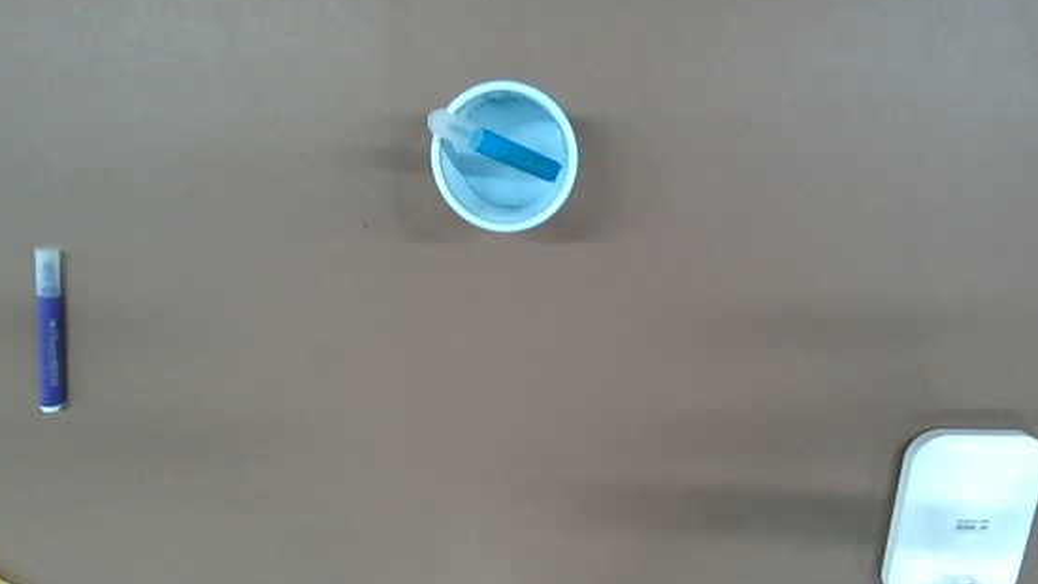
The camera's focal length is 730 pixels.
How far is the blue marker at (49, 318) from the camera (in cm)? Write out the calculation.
Actual size: about 13.1 cm
Endpoints: (48, 249), (52, 411)
Apparent size = sqrt((52 - 48)^2 + (411 - 249)^2) = 162 px
Distance from the camera = focal length * actual size / apparent size = 730 * 13.1 / 162 = 59.0 cm
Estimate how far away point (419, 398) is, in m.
0.599
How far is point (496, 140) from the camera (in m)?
0.467
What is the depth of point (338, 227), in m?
0.554
